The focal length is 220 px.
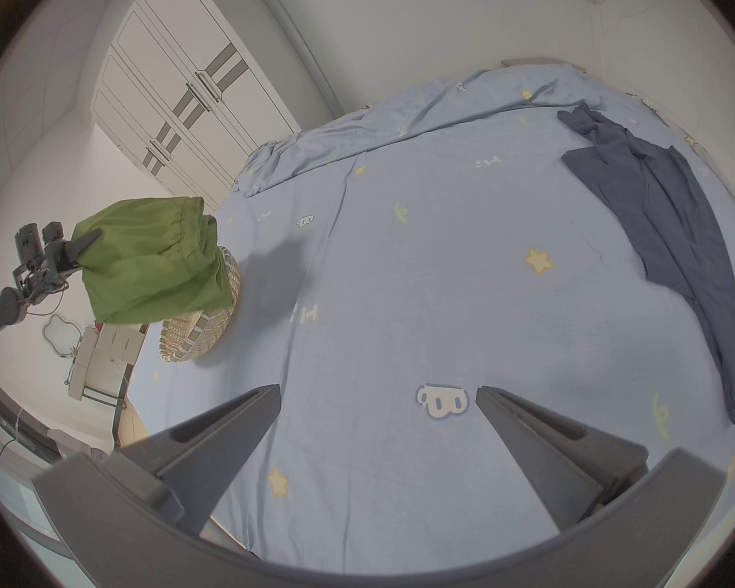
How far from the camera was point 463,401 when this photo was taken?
0.619 feet

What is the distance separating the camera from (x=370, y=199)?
1.362ft

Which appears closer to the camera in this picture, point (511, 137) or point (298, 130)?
point (511, 137)

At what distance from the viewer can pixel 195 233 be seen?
0.28m

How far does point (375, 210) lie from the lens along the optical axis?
0.39 meters

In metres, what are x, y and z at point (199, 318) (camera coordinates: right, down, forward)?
(-0.299, 0.046, 0.326)

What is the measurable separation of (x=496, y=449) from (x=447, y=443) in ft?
0.15

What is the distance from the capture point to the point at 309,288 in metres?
0.35

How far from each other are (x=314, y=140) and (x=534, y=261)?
0.79 metres

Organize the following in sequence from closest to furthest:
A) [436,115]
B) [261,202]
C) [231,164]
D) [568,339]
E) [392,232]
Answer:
[568,339] < [392,232] < [436,115] < [261,202] < [231,164]

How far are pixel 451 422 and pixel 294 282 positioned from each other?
1.059 feet

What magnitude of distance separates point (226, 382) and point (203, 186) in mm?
1884

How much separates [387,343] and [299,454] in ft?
0.58

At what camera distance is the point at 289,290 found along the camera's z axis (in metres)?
0.37

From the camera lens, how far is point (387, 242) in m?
0.34

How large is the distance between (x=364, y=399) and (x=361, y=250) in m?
0.22

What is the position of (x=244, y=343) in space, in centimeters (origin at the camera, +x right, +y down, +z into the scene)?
(-22.2, 9.1, 35.7)

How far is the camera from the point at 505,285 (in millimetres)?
225

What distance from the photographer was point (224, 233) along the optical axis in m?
0.72

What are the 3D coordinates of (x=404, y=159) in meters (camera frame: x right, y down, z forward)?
(0.084, -0.315, 0.447)

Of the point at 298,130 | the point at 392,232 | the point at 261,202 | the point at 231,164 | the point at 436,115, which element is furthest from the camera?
the point at 231,164

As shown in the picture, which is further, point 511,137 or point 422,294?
point 511,137
